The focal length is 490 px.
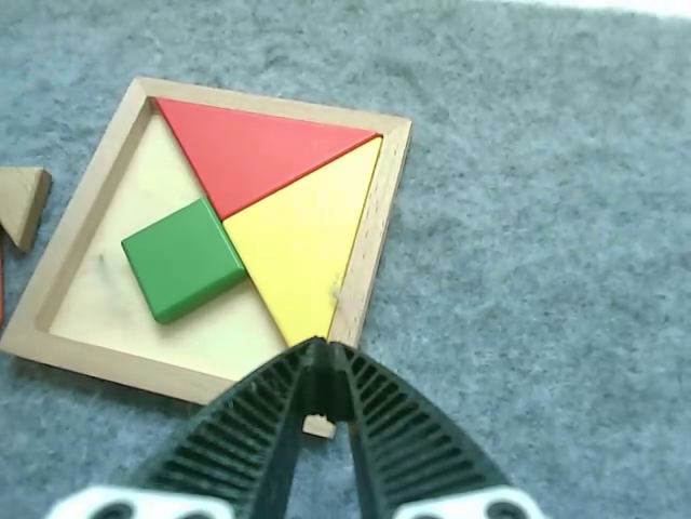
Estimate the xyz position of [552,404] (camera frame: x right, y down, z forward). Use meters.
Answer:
(0.060, 0.045, 0.150)

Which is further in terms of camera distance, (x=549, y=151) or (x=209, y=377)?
(x=549, y=151)

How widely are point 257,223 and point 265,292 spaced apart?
27 mm

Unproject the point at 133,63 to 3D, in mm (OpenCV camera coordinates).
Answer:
(-102, -89, 223)

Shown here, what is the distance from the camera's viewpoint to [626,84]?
195 mm

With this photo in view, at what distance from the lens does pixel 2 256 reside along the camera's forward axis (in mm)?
189

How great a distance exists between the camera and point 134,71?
0.220 m

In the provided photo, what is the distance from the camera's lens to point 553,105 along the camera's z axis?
19.4 cm

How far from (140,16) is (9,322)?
0.154 m

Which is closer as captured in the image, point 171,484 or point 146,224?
point 171,484

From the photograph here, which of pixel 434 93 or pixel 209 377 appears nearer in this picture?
pixel 209 377

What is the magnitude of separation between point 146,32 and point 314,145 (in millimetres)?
113

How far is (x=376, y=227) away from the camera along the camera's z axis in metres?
0.172

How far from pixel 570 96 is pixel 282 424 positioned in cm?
17.2

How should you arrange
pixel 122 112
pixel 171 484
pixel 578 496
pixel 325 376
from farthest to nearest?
pixel 122 112 → pixel 578 496 → pixel 325 376 → pixel 171 484

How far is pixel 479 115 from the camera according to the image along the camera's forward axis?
19.5 cm

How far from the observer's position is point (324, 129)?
0.189 metres

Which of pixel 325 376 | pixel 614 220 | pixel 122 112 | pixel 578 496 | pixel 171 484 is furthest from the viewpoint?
pixel 122 112

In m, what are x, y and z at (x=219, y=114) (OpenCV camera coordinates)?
(-0.056, -0.058, 0.196)

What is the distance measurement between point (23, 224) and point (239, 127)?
89 millimetres

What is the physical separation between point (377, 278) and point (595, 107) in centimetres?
11.1

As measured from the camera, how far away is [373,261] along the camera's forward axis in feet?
0.547

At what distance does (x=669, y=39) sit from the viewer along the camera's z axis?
0.666 ft
